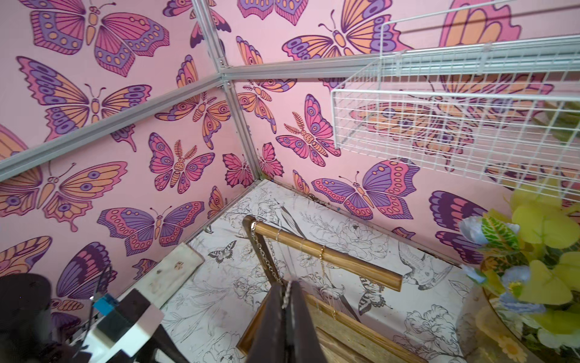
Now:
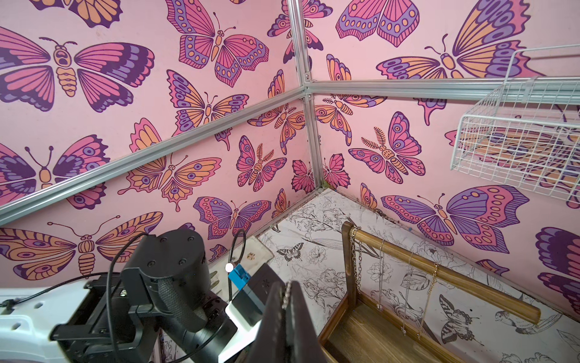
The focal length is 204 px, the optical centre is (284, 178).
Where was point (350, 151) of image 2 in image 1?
[277, 138]
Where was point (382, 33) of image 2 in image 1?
[279, 11]
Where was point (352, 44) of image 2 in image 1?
[256, 24]
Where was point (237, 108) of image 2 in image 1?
[138, 102]
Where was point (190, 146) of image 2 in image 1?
[75, 152]
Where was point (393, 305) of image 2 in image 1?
[318, 288]
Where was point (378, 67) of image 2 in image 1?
[283, 48]
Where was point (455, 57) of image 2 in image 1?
[344, 34]
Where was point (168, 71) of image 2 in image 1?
[18, 58]
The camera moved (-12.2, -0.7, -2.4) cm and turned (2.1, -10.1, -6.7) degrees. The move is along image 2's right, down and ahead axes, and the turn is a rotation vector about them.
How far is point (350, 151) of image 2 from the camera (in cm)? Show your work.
Match in image 1: (277, 138)
Lens distortion: small
Without the rotation = (277, 138) rotated by (-2.1, 10.1, 6.7) degrees = (317, 147)
Disparity in x = 317 - 350 = -33 px
Pixels from centre = 317 - 284 = 33 px
Depth = (focal length * move right - pixels from centre * move ahead) / disparity = (204 * (-12.2) - 33 * (-2.4)) / (-33) = (-2488.8 - (-79.2)) / (-33) = -2409.6 / (-33) = 73.0 cm
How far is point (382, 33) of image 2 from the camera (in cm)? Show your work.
Match in image 1: (279, 11)
Lens distortion: small, but non-square pixels can throw off triangulation
Estimated depth ≈ 48.3 cm
